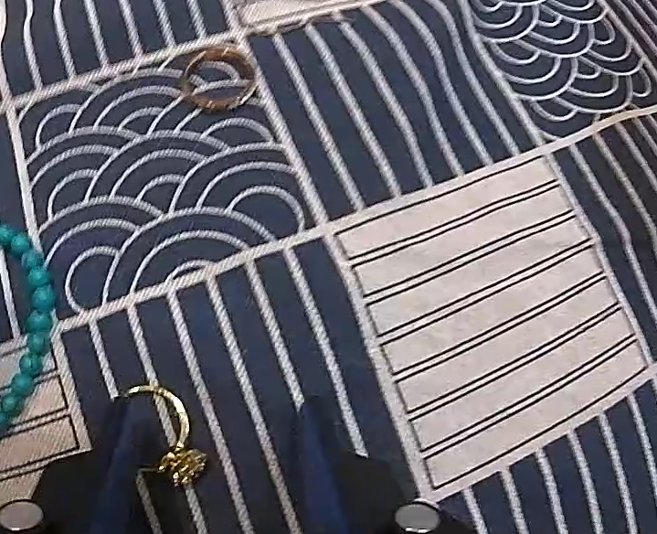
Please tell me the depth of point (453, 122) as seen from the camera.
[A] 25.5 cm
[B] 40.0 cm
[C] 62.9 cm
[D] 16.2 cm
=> [D] 16.2 cm
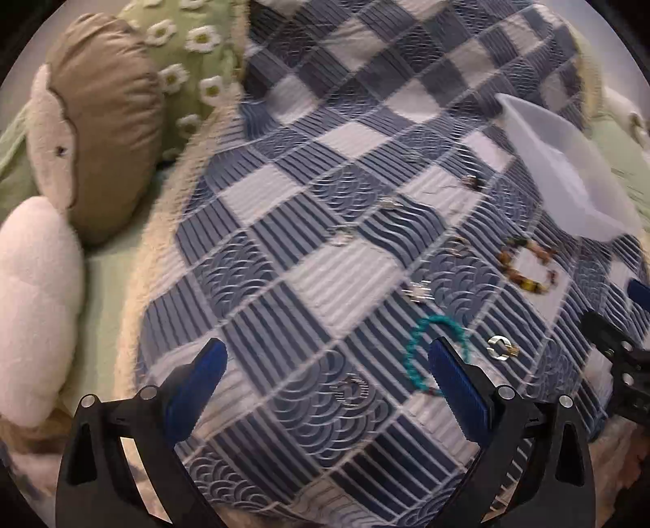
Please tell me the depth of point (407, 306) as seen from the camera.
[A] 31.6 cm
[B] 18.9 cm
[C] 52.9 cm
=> [B] 18.9 cm
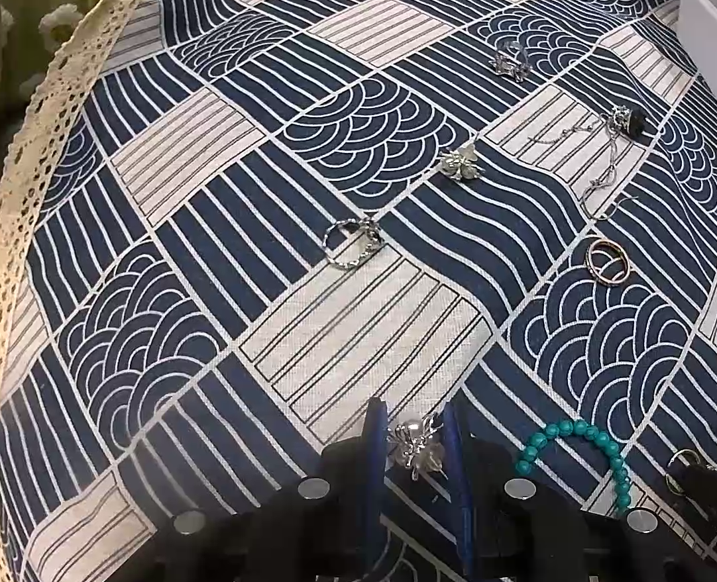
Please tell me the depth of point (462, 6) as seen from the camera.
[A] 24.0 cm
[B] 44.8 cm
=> [A] 24.0 cm
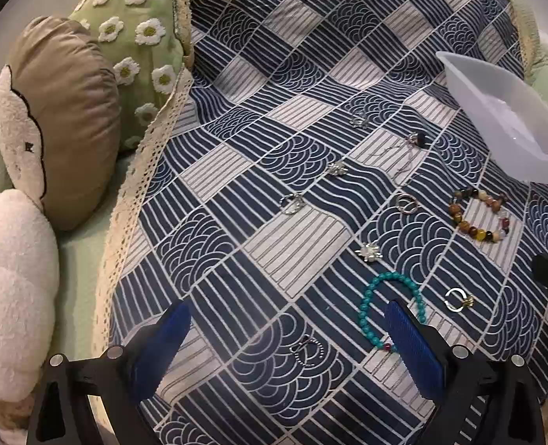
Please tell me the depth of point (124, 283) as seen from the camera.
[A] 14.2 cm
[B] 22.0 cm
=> [B] 22.0 cm
